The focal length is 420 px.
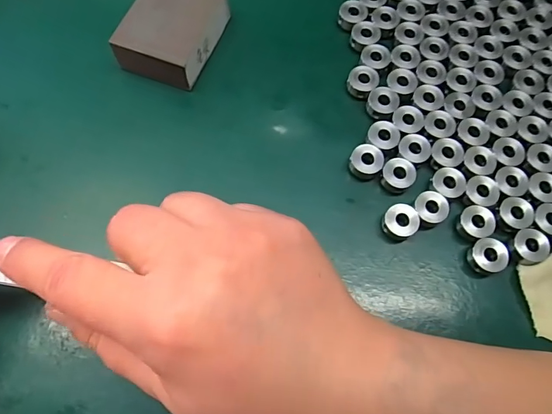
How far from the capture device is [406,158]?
0.250 metres

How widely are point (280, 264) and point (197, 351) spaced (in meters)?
0.038

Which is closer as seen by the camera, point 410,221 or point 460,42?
point 410,221

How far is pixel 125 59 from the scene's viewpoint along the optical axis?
0.265m

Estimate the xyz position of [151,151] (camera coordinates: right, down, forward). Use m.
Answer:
(-0.077, -0.035, 0.262)

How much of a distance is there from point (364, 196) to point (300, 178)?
4.0 cm

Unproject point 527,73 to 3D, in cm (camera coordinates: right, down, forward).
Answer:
(16.6, -8.8, 27.2)

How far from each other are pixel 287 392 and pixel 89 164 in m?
0.191

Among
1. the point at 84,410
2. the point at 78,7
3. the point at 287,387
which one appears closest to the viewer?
the point at 287,387

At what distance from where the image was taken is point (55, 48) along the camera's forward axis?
0.289 meters

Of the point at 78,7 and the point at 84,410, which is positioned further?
the point at 78,7

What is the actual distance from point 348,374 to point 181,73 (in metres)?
0.201

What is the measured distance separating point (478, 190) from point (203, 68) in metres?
0.192

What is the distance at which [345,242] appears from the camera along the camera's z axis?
24.2cm

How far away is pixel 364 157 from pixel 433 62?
8.6 cm

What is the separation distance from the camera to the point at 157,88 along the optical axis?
0.280 metres

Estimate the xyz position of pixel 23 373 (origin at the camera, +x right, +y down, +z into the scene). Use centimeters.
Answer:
(-12.7, 8.4, 21.4)

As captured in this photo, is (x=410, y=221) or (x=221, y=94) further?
(x=221, y=94)

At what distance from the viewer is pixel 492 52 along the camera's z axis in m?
0.280

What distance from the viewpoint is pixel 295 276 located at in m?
0.145

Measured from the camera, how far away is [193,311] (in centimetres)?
12.6

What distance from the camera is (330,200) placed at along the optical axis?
25.0 centimetres

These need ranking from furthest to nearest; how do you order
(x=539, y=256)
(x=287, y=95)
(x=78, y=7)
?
(x=78, y=7), (x=287, y=95), (x=539, y=256)
